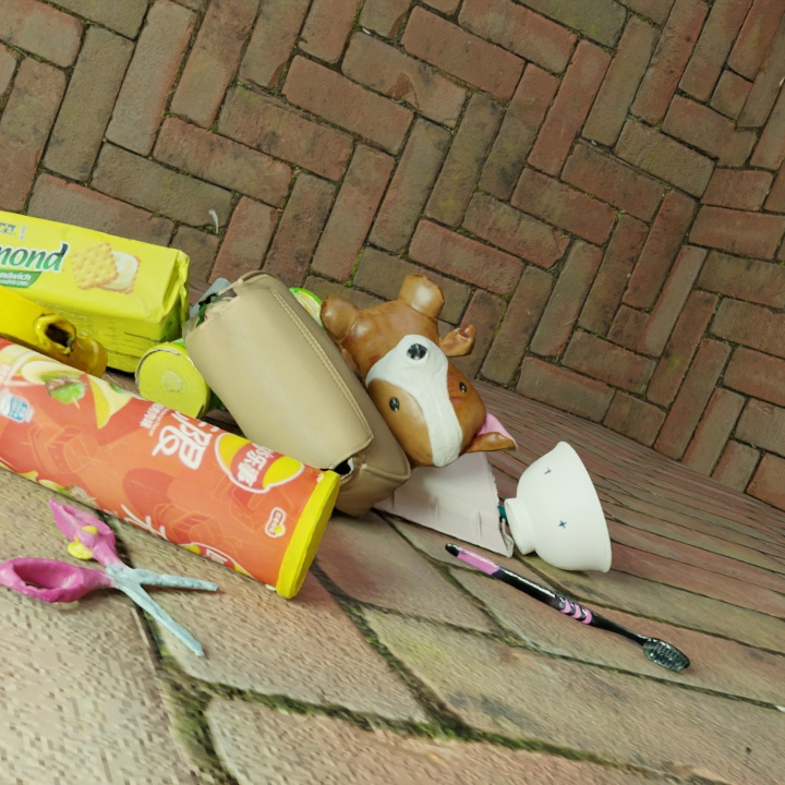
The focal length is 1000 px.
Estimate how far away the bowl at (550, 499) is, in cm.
87.3
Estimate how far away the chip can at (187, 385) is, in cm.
90.0
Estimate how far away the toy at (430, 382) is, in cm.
87.1
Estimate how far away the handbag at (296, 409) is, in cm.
76.3
